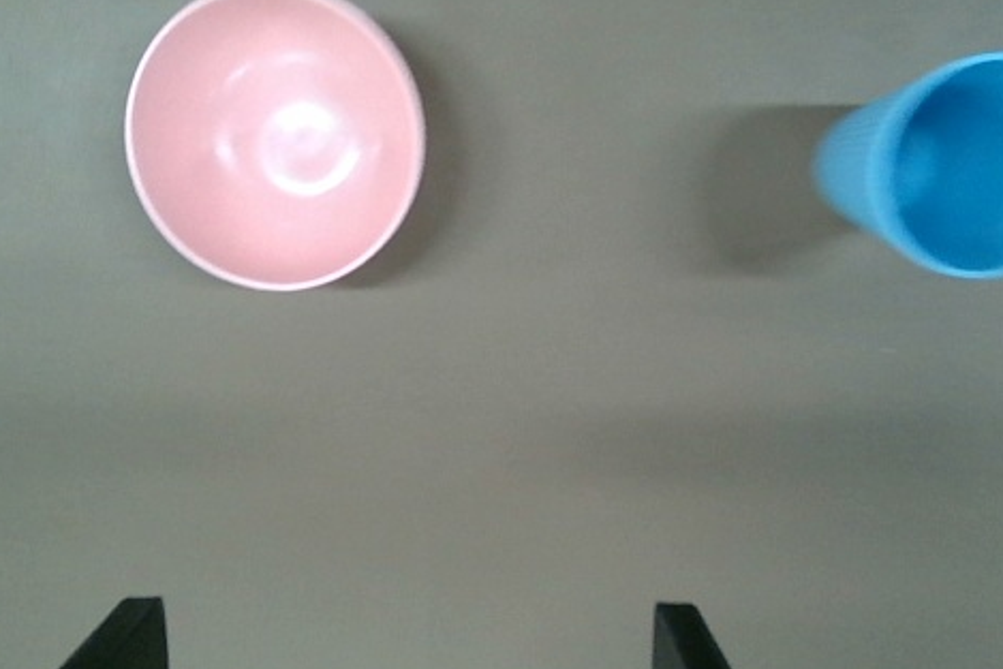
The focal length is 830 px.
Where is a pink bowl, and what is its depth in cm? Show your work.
Location: (276, 125)
Edge pixels: (127, 134), (422, 134)
Apparent size = 422 − 127 = 295 px
True size ≈ 13.6 cm
Depth = focal length × true size / apparent size = 830 × 13.6 / 295 = 38.3 cm
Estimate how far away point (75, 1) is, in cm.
41.5
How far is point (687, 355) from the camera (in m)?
0.43
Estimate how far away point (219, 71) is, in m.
0.39
